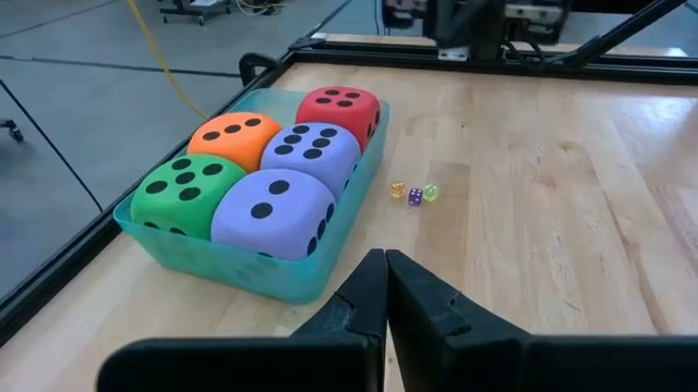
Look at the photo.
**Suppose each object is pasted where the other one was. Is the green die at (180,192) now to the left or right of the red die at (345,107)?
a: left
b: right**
b

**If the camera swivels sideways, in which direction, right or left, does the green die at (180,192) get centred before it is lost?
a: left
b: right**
a

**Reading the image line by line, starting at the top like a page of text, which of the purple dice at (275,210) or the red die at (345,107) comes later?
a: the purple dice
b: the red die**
a

